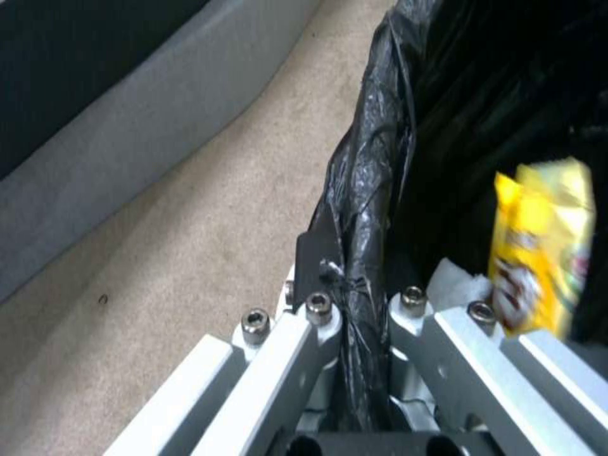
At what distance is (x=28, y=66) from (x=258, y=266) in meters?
0.351

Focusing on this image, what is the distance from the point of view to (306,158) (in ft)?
1.970

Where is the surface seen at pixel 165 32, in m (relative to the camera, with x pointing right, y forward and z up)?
(-0.227, 0.501, 0.245)

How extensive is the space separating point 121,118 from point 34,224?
19.3 centimetres

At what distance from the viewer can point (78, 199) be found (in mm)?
531

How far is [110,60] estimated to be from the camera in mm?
446

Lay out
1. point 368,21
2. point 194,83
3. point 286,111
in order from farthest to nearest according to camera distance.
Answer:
1. point 368,21
2. point 286,111
3. point 194,83

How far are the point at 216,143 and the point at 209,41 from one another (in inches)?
6.16

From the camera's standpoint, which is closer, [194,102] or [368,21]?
[194,102]

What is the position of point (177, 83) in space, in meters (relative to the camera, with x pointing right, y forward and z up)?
(-0.226, 0.547, 0.198)

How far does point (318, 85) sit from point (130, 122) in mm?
394

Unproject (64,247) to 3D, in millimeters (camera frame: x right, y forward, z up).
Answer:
(-440, 562, -21)

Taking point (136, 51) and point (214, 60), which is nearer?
point (136, 51)

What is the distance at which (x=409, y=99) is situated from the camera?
5.41 inches

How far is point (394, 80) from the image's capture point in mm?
135

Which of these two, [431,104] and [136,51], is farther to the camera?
[136,51]

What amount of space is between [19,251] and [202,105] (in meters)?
0.359

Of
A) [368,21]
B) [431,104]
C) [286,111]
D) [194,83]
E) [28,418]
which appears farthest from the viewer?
[368,21]

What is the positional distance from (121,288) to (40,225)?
0.508 ft

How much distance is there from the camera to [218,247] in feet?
1.744

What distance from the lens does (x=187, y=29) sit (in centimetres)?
52.6

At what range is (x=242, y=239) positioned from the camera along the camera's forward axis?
1.751 feet

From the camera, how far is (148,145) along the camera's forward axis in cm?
56.8
